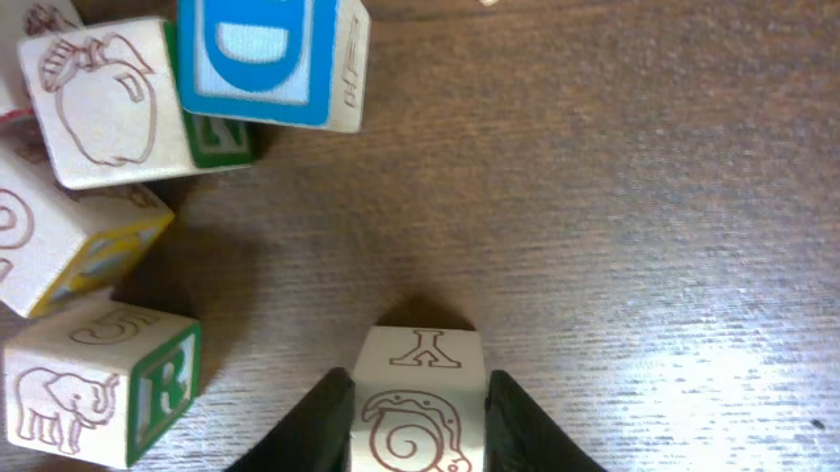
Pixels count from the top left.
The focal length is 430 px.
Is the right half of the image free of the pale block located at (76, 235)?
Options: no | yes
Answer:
yes
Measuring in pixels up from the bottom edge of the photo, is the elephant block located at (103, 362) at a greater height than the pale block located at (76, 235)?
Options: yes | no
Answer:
no
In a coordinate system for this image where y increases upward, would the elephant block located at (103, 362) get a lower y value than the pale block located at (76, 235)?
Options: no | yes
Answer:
yes
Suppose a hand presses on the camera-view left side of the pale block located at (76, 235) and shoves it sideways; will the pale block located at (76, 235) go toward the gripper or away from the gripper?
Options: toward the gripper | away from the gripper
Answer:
toward the gripper
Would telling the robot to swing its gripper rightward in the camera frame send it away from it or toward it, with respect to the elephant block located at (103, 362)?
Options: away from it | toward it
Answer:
away from it
